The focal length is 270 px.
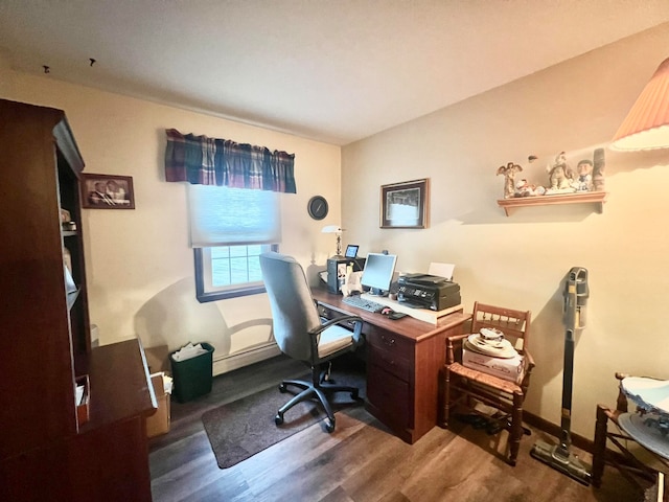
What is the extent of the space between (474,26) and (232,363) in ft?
9.88

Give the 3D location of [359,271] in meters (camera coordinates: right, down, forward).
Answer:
(0.25, 0.20, 2.64)

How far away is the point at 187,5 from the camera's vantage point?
1156 mm

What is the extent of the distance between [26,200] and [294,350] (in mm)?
1488

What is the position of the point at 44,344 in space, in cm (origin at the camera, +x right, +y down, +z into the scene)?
(-85, 27, 77)

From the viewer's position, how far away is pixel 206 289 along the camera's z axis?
2383 mm

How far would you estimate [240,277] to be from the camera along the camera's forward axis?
103 inches

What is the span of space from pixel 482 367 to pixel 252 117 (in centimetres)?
262

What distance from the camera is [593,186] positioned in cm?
148

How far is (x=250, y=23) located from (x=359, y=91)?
2.85ft

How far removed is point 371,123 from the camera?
2.51 m

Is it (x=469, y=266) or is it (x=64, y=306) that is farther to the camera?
(x=469, y=266)

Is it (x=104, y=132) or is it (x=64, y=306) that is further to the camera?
(x=104, y=132)

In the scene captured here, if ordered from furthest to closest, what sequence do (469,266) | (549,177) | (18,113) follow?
(469,266), (549,177), (18,113)

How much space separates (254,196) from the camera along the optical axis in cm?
255

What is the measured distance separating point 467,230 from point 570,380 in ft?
3.65

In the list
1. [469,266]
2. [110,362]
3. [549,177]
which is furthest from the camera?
[469,266]

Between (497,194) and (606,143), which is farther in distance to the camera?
(497,194)

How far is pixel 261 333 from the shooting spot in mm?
2709

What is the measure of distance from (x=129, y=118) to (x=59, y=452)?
81.2 inches

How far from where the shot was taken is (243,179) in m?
2.40

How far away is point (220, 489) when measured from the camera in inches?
55.0

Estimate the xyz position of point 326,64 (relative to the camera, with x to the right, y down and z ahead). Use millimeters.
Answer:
(-47, -1117, 1587)
